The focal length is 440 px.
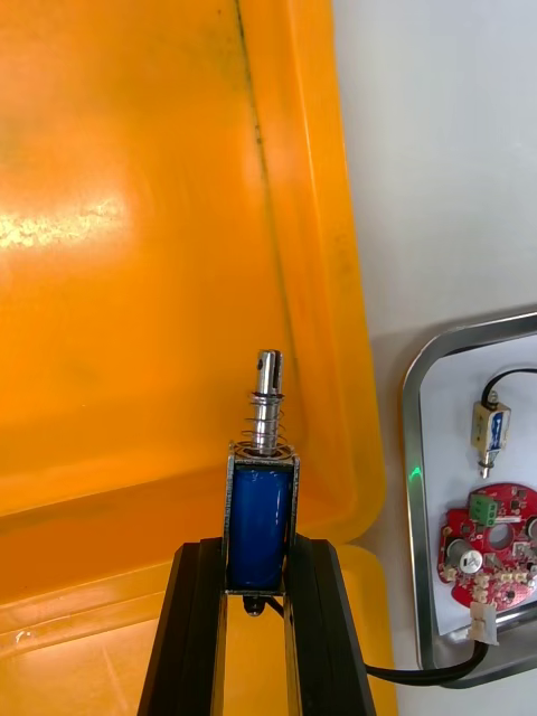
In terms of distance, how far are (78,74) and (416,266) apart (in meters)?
0.200

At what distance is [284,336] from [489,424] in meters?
0.139

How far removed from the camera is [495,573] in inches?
11.74

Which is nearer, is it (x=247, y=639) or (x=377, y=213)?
(x=377, y=213)

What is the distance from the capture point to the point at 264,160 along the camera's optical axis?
22.5 centimetres

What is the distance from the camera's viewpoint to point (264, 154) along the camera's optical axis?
0.224m

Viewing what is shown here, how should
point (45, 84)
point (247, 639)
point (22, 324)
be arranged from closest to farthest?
point (45, 84) → point (22, 324) → point (247, 639)

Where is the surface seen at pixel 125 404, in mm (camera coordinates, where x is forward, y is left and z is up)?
(245, 74, -32)

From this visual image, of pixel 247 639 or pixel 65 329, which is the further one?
pixel 247 639

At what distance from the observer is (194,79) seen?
212mm

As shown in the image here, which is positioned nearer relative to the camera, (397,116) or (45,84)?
(45,84)

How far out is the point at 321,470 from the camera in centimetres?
24.0

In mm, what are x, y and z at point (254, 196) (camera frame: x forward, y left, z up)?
(229, 2, 79)

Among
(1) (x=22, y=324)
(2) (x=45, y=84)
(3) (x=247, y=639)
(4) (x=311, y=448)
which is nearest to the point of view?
(2) (x=45, y=84)

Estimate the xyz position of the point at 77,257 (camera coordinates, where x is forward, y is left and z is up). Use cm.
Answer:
(22.3, 9.2, 4.5)

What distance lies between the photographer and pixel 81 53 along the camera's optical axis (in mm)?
202

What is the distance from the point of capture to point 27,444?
0.795 feet

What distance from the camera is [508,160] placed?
9.74 inches

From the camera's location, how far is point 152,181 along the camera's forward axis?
220 millimetres

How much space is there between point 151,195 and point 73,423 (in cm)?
13.1

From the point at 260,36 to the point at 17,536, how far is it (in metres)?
0.279

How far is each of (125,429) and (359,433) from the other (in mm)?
131

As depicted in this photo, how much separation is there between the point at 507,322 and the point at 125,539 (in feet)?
0.750
